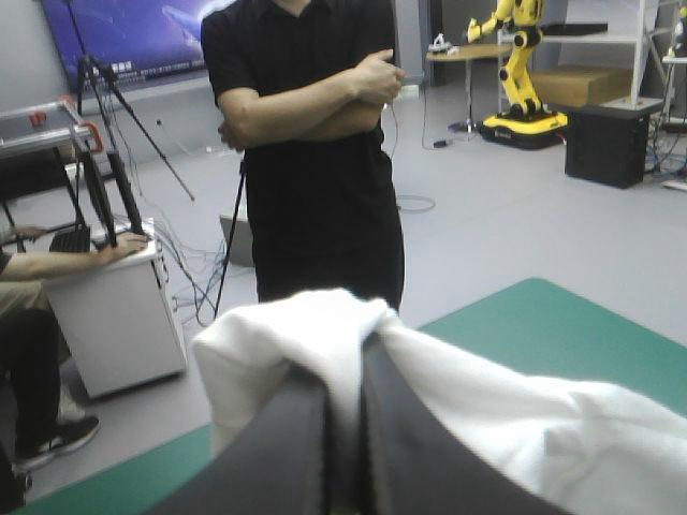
Operator: how far away is the spot at pixel column 263, row 126 from the camera in this shot
Answer in cm.
Robot: 102.9
Operator: how far away is the spot at pixel column 260, row 39 from the camera in this shot
Answer in cm.
Robot: 106.1
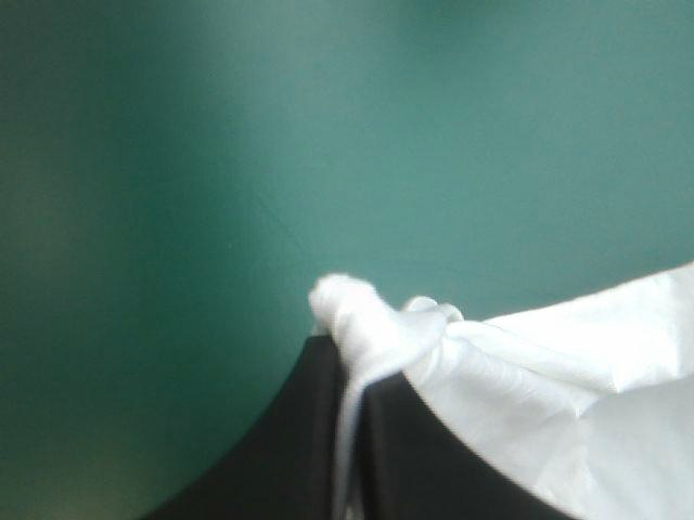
Operator: how far away is the spot at pixel column 216, row 193 from the camera in this shot
Answer in cm.
Robot: 37.9
Operator: how far away is the spot at pixel column 376, row 226 from the camera in this shot
Answer in cm.
Robot: 37.4
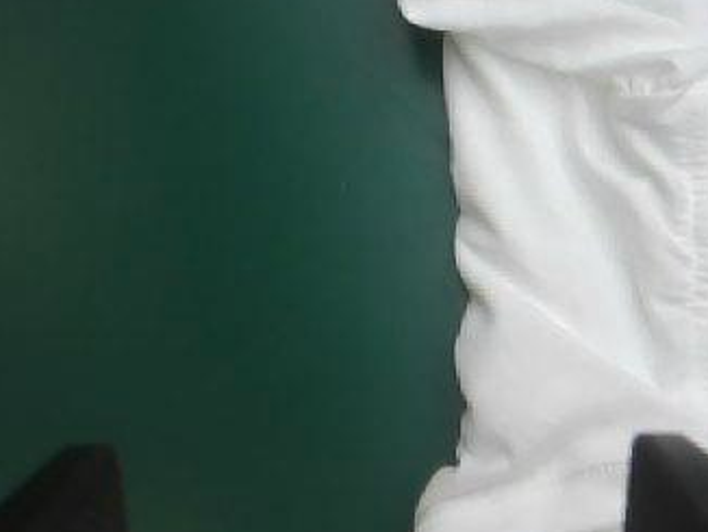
Operator: how far away is the spot at pixel column 129, row 324 from the camera in this shot
Answer in cm.
Robot: 37.6
Operator: how far away is the spot at pixel column 554, row 311 from the camera in this shot
Answer in cm.
Robot: 34.4
